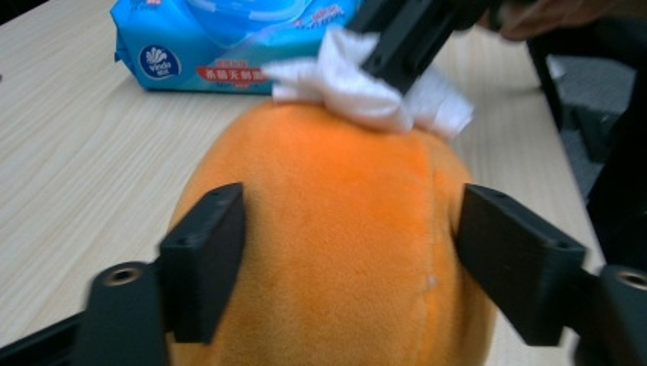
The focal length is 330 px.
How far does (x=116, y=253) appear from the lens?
0.626ft

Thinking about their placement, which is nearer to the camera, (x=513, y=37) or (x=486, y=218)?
(x=486, y=218)

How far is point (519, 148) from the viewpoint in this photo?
0.240 metres

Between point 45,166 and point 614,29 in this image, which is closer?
point 45,166

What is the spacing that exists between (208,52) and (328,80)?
0.188 meters

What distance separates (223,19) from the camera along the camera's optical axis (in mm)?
251

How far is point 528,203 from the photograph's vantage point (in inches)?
8.17

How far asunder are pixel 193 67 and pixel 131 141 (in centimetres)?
7.5

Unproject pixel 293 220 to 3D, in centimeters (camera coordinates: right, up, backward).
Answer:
(-0.8, -0.9, -8.4)

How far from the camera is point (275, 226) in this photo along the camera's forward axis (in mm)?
84

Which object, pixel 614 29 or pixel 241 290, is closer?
pixel 241 290

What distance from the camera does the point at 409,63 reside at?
0.381 ft

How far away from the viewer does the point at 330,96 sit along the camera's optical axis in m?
0.102

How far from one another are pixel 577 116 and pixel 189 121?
1.451 metres

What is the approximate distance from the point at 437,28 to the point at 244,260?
0.333 feet

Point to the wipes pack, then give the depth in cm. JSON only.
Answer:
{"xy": [229, 38], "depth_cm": 24.8}

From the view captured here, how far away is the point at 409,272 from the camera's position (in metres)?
0.076

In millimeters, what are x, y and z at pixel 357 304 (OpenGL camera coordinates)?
(7, -26, -72)
